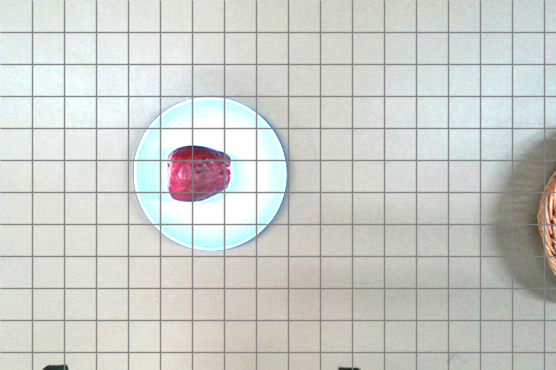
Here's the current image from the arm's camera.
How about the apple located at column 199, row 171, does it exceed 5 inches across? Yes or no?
no

